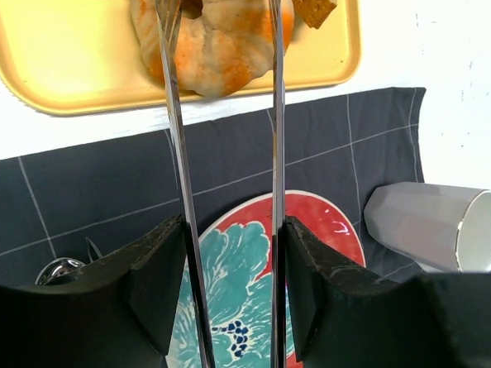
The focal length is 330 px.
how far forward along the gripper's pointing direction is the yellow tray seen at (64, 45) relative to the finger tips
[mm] 126 millimetres
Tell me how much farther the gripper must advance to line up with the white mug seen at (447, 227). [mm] 66 millimetres
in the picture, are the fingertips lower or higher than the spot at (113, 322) higher
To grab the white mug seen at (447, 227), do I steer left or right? right
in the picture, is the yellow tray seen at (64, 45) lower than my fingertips no
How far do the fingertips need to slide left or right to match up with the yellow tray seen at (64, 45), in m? 0.117 metres left
